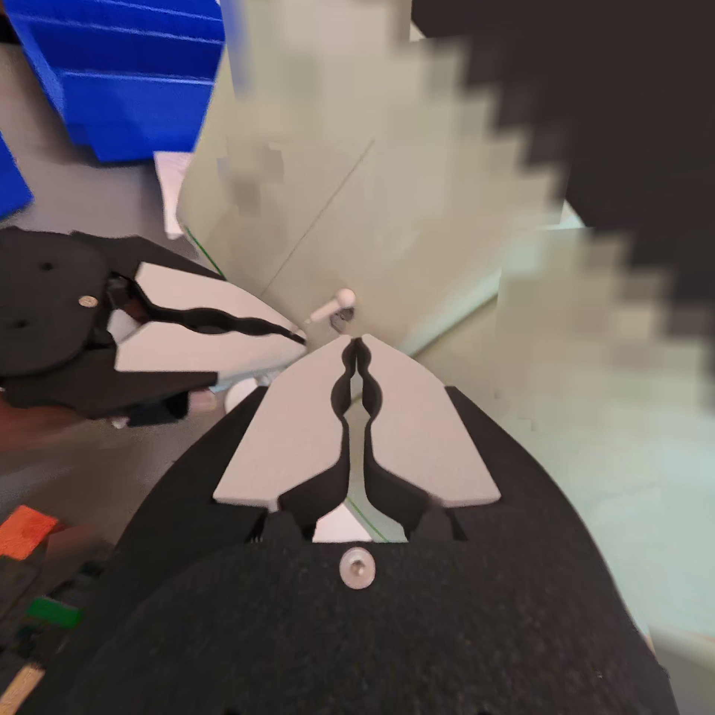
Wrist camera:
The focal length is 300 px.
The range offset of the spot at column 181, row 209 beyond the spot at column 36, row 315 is 4 inches.
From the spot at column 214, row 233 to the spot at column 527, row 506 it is 9 inches.
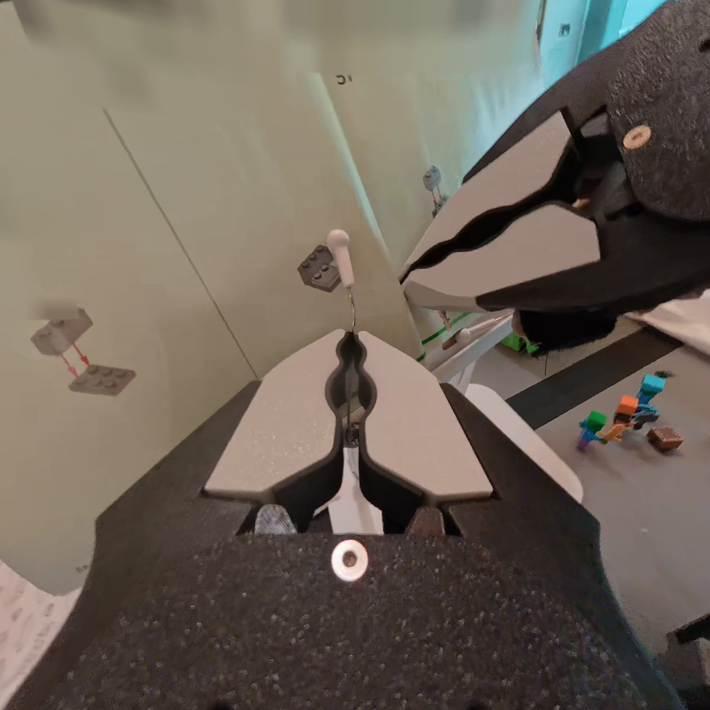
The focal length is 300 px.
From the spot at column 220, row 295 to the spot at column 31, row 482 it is 4 inches.
